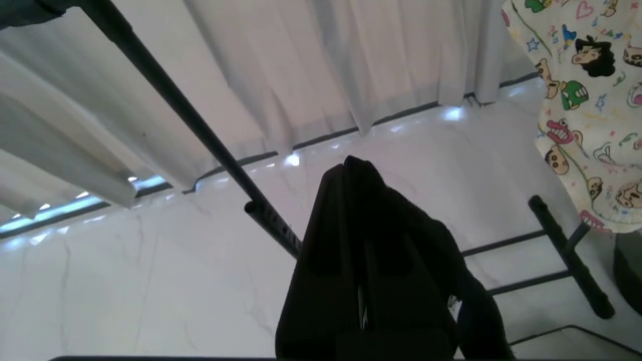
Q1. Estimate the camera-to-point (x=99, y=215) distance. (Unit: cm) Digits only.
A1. 175

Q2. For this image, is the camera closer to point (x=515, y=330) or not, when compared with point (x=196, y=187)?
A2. Yes.

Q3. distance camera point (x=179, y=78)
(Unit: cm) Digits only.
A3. 123

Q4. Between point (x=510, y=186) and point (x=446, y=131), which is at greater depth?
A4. point (x=446, y=131)

